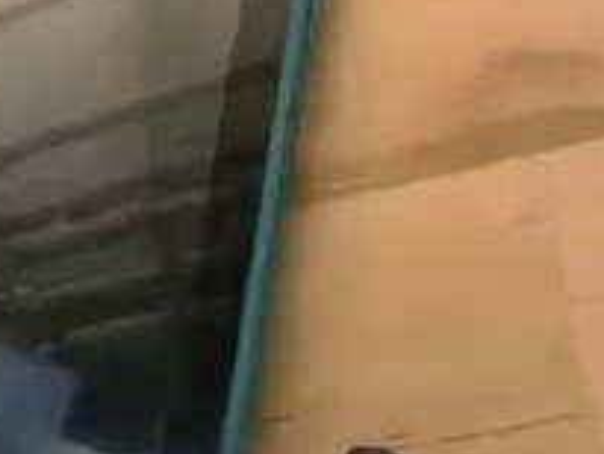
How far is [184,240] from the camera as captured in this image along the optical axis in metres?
0.144

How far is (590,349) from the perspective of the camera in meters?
0.132

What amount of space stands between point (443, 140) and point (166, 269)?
0.043 m

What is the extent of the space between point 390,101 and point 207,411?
0.176 ft

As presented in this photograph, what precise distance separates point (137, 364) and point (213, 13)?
5.8 centimetres

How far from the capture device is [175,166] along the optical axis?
0.488ft

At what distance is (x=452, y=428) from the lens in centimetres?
13.2

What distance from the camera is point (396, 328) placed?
0.454 feet

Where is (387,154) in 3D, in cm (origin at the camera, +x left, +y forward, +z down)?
(-1.1, 14.9, -1.0)

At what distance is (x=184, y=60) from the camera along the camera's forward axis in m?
0.156

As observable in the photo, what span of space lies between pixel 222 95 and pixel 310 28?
18mm

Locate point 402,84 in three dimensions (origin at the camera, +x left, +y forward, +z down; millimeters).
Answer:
(-14, 152, -21)

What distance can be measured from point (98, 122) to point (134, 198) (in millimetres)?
16

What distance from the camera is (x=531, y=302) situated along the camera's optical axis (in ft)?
0.446

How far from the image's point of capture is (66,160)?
15.4cm

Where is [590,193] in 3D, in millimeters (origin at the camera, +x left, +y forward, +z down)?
(-36, 140, -4)

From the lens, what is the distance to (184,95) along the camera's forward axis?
0.153m
